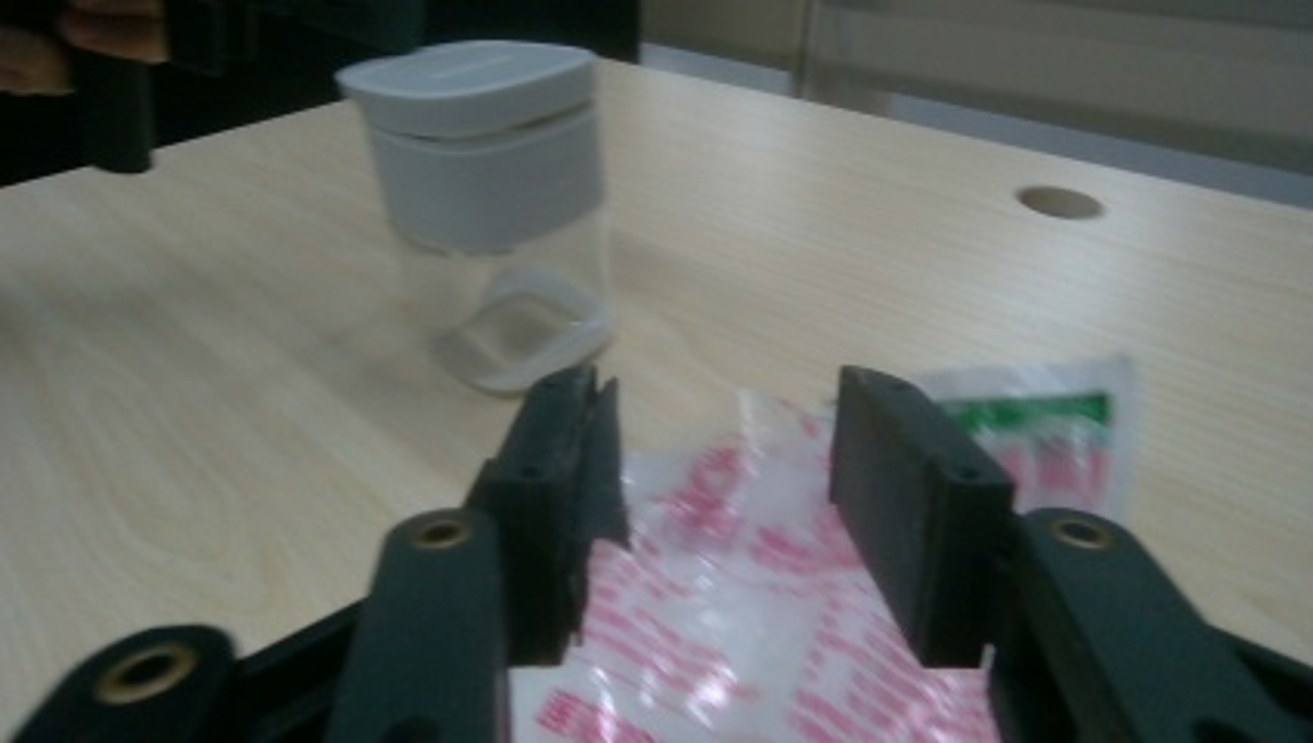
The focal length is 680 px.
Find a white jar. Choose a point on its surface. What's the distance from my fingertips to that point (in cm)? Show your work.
Where the fingertips would meet: pixel (708, 411), depth ≈ 11.2 cm
White jar: pixel (475, 106), depth ≈ 20.6 cm
Ahead = object depth - fingertip depth = 20.6 - 11.2 = 9.4 cm
Right of the fingertips ≈ -6.4 cm
Down from the fingertips ≈ -8.8 cm
Distance = √(ahead² + right² + down²) = √(9.4² + (-6.4)² + (-8.8)²) = 14.4 cm
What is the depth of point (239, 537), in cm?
21.9
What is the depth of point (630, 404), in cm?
27.0
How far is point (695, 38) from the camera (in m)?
2.04
